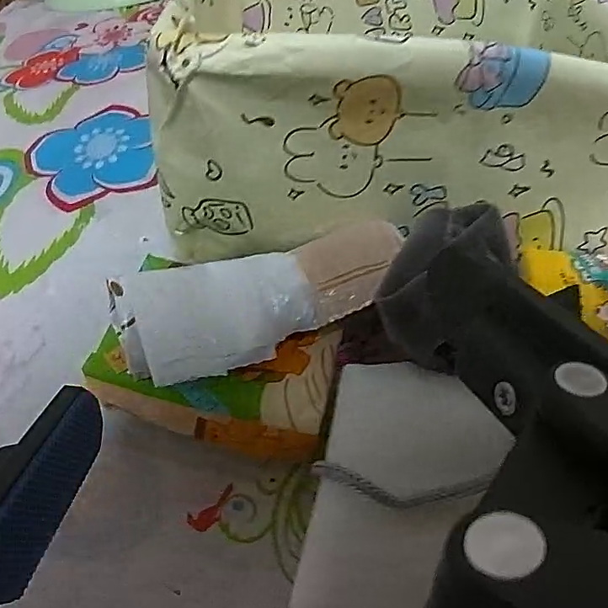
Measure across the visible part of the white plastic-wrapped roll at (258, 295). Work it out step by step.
Real size ~ 3.0 cm
Opposite edges: (250, 256), (272, 354)
Size in the image = sqrt((272 - 250)**2 + (354 - 256)**2) = 100 px
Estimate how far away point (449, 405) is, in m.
0.127
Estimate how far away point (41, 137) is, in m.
0.274
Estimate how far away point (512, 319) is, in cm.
7.5
